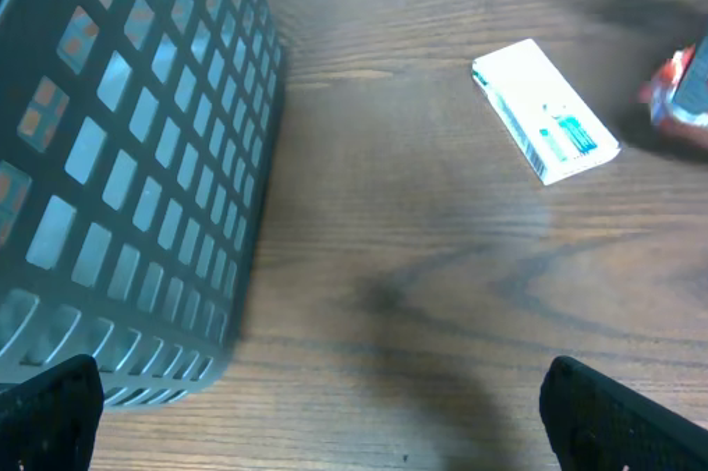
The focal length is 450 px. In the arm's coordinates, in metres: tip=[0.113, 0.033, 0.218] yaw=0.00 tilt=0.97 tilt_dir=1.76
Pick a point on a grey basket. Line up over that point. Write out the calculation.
Grey basket: at (70, 198)
Going straight down, the gripper lands at: (410, 434)
Offset right in the picture ≈ -0.097 m
Offset up in the picture ≈ 0.068 m
Picture right, in the arm's axes = (cos(yaw), sin(yaw)) = (cos(0.00), sin(0.00)) = (1.000, 0.000)
Picture up, in the arm's axes = (-sin(yaw), cos(yaw)) = (0.000, 1.000)
Move = offset right × picture right + offset up × picture up = -0.097 × (1.000, 0.000) + 0.068 × (0.000, 1.000) = (-0.097, 0.068) m
Target = tip + move = (0.113, 0.033) + (-0.097, 0.068) = (0.016, 0.101) m
Distance to move = √((-0.097)² + 0.068²) = 0.118 m
Lined up already (within 0.02 m)? 0.118 ≥ 0.02, so no
